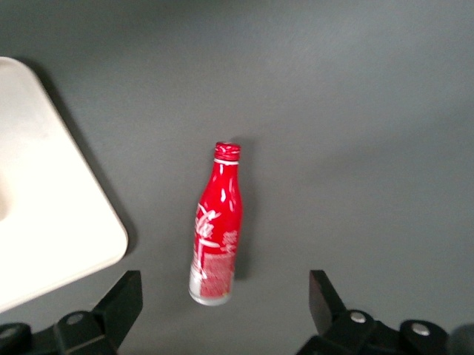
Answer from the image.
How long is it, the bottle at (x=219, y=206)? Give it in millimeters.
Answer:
~183 mm
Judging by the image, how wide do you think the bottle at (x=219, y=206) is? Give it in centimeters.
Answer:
~4.8 cm
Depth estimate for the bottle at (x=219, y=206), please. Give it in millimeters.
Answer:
~299 mm
